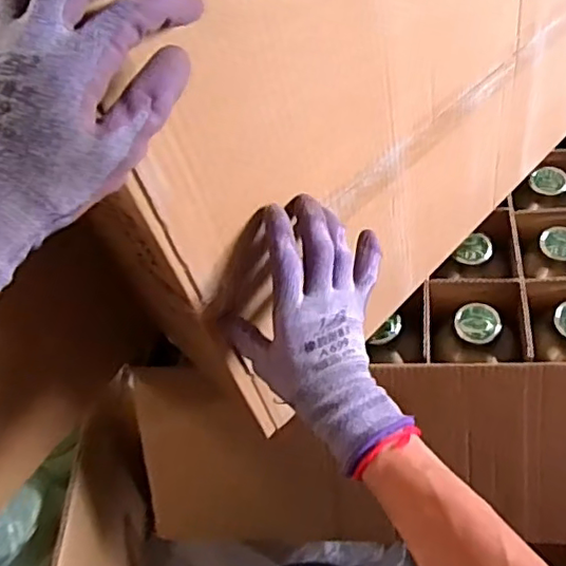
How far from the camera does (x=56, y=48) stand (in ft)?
0.904

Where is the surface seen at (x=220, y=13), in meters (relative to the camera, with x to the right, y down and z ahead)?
(-0.034, -0.156, 0.340)

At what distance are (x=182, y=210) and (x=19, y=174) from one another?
130 mm

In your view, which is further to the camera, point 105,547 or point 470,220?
point 105,547

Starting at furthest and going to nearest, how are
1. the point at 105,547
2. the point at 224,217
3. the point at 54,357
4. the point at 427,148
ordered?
the point at 105,547 > the point at 54,357 > the point at 427,148 > the point at 224,217

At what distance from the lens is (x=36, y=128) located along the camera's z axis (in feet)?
0.899

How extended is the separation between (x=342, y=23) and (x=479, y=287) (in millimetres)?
396

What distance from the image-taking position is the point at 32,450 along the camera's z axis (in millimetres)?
648

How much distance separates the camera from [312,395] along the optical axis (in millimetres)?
435

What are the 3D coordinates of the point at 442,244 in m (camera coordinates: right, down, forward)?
(0.194, -0.047, 0.696)

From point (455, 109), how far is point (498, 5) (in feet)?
0.341

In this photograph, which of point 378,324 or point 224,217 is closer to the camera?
point 224,217

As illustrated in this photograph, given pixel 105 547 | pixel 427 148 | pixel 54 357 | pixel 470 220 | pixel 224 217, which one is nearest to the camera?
pixel 224 217

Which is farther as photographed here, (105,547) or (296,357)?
(105,547)

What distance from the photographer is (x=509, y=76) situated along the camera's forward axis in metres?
0.592

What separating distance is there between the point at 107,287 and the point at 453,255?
393 millimetres

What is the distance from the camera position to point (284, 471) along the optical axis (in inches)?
32.45

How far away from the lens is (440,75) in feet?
1.671

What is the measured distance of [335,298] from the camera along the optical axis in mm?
448

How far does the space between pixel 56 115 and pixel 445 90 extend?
0.369 m

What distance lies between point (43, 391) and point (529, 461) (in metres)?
0.502

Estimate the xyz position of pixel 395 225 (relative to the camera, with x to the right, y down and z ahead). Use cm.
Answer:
(11.5, -5.9, 58.8)

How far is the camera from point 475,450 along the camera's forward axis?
656 millimetres
